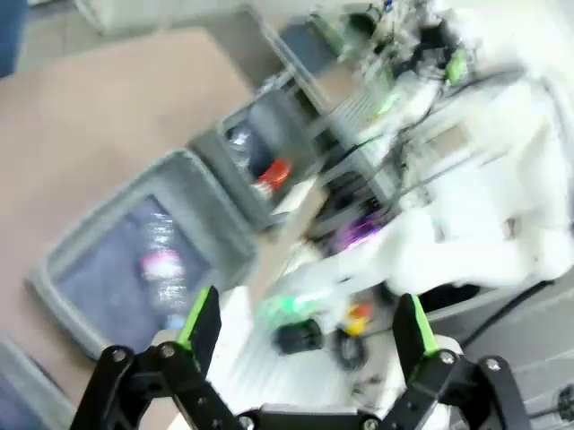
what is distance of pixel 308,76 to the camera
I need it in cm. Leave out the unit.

156.1

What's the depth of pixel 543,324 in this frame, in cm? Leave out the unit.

206.0

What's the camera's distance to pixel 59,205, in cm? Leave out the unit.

38.1

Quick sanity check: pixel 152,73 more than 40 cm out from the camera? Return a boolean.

True

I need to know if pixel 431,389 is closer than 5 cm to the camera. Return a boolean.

False

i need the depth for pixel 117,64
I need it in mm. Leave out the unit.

534

